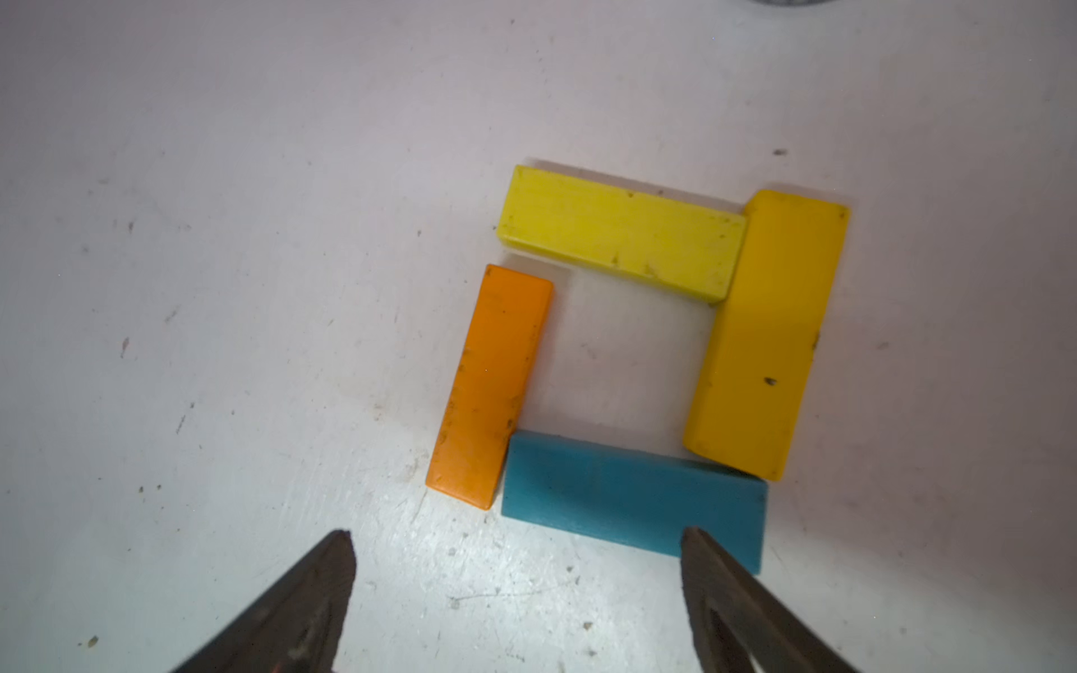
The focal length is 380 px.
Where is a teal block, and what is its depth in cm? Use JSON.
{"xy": [600, 492], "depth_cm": 13.9}
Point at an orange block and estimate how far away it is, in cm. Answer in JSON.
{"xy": [514, 295], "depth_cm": 15.0}
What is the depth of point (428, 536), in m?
0.164
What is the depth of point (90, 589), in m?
0.196
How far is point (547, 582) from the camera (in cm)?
15.4
